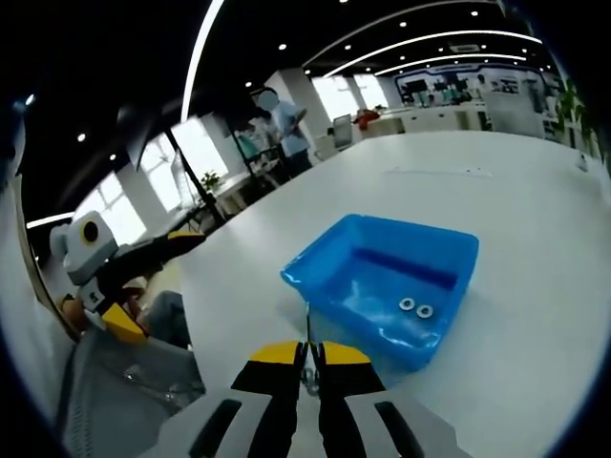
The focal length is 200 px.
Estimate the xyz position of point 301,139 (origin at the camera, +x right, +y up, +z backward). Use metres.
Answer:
(-0.073, 1.105, -1.942)

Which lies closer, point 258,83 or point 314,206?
point 314,206

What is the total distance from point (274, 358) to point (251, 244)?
384mm

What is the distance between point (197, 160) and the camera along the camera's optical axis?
3520 mm

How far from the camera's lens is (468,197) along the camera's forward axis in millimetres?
256

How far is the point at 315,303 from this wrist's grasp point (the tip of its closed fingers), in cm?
7.4

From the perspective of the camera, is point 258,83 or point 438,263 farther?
point 258,83

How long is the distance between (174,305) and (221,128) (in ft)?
5.613

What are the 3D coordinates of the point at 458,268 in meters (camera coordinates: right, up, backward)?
(0.143, -0.024, -0.152)

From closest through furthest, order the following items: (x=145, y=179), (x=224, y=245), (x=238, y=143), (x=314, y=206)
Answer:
1. (x=314, y=206)
2. (x=224, y=245)
3. (x=238, y=143)
4. (x=145, y=179)

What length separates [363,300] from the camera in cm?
19.9

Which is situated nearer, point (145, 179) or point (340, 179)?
point (340, 179)

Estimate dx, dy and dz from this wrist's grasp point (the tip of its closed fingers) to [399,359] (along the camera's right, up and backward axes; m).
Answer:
(0.067, -0.028, 0.000)

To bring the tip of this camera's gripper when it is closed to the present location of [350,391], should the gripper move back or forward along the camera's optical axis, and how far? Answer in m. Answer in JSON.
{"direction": "back", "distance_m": 0.071}

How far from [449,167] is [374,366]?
17.94 inches

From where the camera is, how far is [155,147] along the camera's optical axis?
2.910 metres

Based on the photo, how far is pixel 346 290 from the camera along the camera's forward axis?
0.721 feet

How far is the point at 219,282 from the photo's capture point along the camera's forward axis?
362 mm

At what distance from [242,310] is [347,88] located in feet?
20.635

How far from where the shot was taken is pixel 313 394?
0.449 feet

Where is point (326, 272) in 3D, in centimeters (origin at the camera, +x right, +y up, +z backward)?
(2.2, -3.5, -24.1)

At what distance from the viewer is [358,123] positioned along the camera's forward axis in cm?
252.0

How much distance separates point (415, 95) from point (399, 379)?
5.749 metres

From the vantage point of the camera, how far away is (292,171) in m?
2.146

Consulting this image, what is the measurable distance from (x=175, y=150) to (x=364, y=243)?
0.885 m

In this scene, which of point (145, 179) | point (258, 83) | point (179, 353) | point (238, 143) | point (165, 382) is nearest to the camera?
point (165, 382)

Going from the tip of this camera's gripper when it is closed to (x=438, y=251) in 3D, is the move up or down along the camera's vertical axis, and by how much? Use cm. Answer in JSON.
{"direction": "up", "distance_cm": 5.4}
